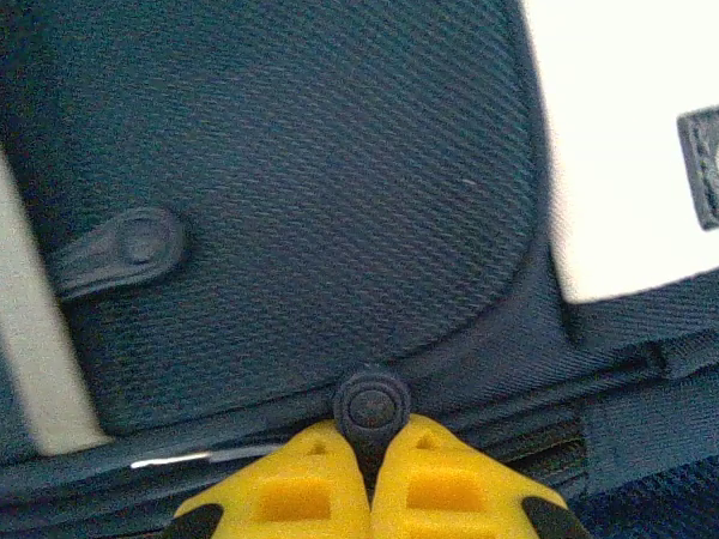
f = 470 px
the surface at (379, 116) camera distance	87 millimeters
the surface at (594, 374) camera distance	97 millimeters
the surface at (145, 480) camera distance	94 millimeters
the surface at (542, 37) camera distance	86 millimeters
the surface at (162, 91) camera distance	87 millimeters
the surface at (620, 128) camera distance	87 millimeters
